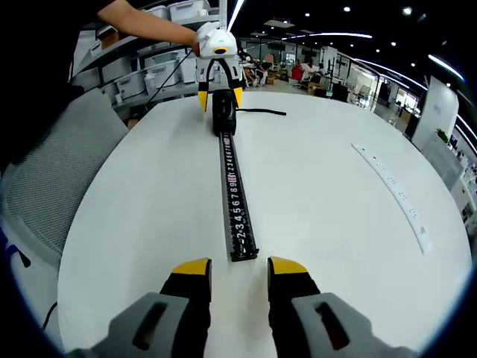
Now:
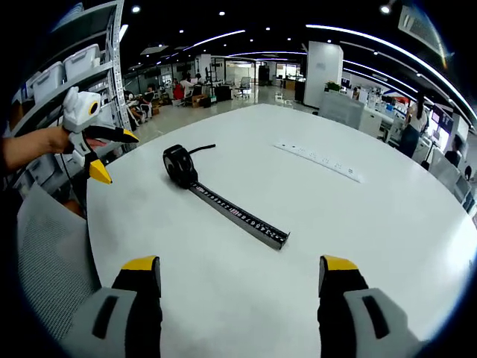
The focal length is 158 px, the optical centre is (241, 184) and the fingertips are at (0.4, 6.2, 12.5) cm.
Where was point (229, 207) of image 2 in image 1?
[232, 171]
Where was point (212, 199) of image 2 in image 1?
[226, 155]
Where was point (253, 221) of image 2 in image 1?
[239, 201]
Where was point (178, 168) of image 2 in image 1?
[217, 111]
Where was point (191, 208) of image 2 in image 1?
[204, 155]
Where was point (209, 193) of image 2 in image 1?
[230, 148]
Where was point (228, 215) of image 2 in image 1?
[223, 178]
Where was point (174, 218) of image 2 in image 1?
[183, 157]
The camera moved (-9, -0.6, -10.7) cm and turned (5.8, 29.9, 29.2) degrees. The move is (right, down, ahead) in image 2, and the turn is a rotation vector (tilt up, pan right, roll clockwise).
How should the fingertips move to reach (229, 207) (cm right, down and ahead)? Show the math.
Same point in image 1: (232, 171)
Lens distortion: small
With the camera's turn undone = (232, 171) rotated by (-5.8, -29.9, -29.2) degrees = (140, 217)
Parallax in x = 140 - 229 = -89 px
Pixels from centre = 140 - 241 = -101 px
Depth = (focal length * move right - pixels from centre * move ahead) / parallax = (158 * (-9) - (-101) * (-10.7)) / (-89) = (-1422 - 1080.7) / (-89) = -2502.7 / (-89) = 28.1 cm
Right of the camera ~ -2.0 cm
Down from the camera ~ 4.2 cm
From the fingertips = (right, down, depth) - fingertips = (-2.0, 4.2, 28.1) - (0.4, 6.2, 12.5) = (-2.4, -2.0, 15.6) cm
Between the fingers? no
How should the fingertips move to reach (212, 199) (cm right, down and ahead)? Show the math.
Same point in image 1: (226, 155)
Lens distortion: small
With the camera's turn undone = (226, 155) rotated by (-5.8, -29.9, -29.2) degrees = (122, 204)
Parallax in x = 122 - 212 = -90 px
Pixels from centre = 122 - 241 = -119 px
Depth = (focal length * move right - pixels from centre * move ahead) / parallax = (158 * (-9) - (-119) * (-10.7)) / (-90) = (-1422 - 1273.3) / (-90) = -2695.3 / (-90) = 29.9 cm
Right of the camera = (x - centre x) * depth / focal length = (212 - 241) * 29.9 / 158 = -5.5 cm
Down from the camera = (y - centre y) * depth / focal length = (199 - 184) * 29.9 / 158 = 2.8 cm
From the fingertips = (right, down, depth) - fingertips = (-5.5, 2.8, 29.9) - (0.4, 6.2, 12.5) = (-5.9, -3.4, 17.4) cm
Between the fingers? no
